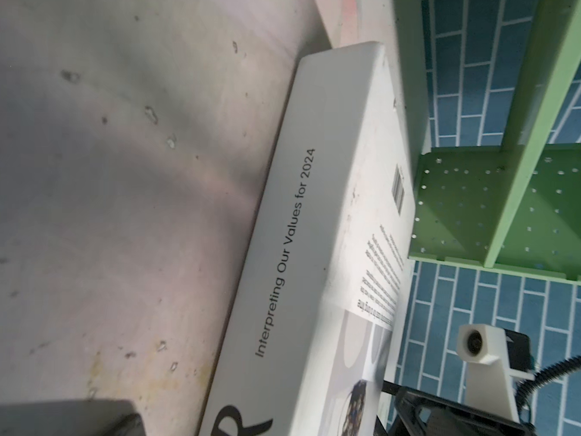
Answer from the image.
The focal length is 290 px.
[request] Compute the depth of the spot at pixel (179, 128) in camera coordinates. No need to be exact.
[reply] 0.10 meters
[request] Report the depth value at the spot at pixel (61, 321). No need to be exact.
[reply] 0.07 meters
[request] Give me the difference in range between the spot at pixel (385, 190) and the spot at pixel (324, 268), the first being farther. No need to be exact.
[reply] 0.06 meters
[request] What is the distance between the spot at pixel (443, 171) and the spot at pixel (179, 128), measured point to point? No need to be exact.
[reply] 0.53 meters
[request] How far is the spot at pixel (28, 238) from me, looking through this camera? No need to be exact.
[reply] 0.07 meters
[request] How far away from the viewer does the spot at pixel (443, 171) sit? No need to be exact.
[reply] 0.53 meters
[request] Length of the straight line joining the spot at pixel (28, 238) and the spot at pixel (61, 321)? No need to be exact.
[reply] 0.02 meters
